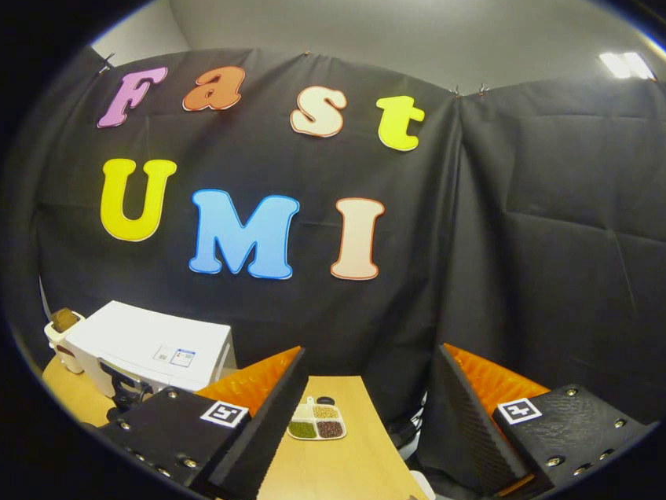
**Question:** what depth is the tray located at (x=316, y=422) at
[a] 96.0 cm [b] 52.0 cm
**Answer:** [b]

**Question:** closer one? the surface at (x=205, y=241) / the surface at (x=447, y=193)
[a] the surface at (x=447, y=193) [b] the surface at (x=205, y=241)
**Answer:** [b]

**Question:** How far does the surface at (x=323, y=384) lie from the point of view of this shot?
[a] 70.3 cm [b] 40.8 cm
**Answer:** [a]

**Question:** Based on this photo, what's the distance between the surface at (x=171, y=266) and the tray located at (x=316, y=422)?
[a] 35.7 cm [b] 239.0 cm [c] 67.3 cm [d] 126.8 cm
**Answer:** [c]

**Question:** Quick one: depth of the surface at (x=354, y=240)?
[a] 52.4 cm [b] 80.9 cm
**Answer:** [b]

